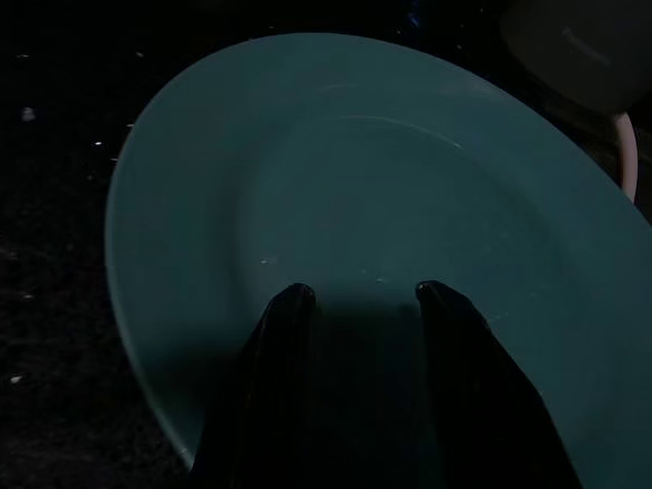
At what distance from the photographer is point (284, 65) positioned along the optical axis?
0.560 ft

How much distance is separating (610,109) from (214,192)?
0.901ft

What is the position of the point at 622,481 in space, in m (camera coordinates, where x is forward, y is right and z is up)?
(0.118, 0.080, -0.064)

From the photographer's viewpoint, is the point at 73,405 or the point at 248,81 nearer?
the point at 73,405

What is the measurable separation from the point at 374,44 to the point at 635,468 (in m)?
0.18

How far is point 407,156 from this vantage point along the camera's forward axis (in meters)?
0.18

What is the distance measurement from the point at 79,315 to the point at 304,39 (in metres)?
0.13

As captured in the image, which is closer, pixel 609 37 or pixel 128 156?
pixel 128 156

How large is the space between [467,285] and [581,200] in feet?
0.26

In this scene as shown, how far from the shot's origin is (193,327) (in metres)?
0.10

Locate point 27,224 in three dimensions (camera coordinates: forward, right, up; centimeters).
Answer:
(12.6, -8.3, 0.6)

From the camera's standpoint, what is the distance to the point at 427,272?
0.15 meters

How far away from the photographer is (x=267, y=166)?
14.7 centimetres

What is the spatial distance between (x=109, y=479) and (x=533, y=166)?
19.1cm

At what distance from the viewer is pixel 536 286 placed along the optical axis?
0.544 feet

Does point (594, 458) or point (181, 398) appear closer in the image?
point (181, 398)

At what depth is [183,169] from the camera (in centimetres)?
13.1

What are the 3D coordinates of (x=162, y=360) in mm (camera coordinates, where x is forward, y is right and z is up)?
(92, -33, -24)

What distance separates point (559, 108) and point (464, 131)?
0.14m

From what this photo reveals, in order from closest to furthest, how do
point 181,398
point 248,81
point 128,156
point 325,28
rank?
point 181,398, point 128,156, point 248,81, point 325,28

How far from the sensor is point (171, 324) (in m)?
0.10

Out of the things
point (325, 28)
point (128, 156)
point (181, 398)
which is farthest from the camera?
point (325, 28)

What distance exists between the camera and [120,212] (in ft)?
0.36
